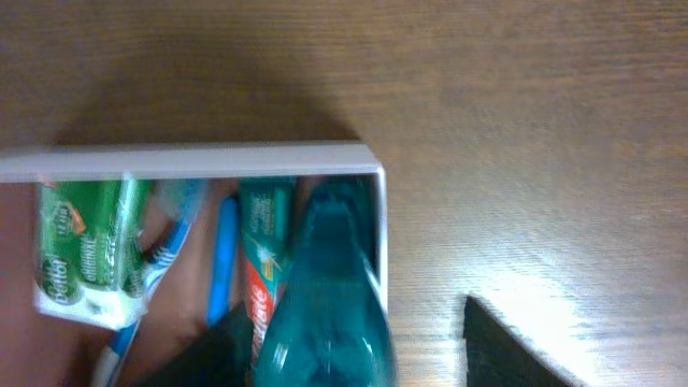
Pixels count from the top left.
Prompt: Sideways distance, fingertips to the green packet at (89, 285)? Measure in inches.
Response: left by 5.2 inches

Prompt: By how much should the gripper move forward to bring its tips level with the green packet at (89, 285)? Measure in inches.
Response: 2.9 inches

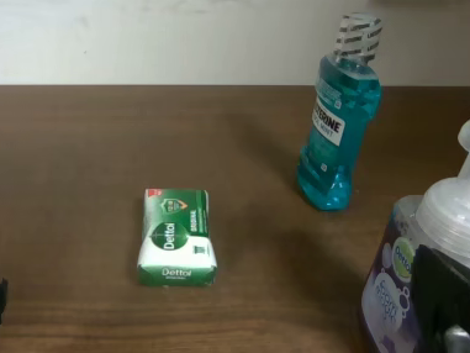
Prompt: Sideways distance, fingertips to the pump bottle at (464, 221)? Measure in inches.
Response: right by 5.3 inches

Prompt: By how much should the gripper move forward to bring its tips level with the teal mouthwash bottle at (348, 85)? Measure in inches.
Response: 9.5 inches

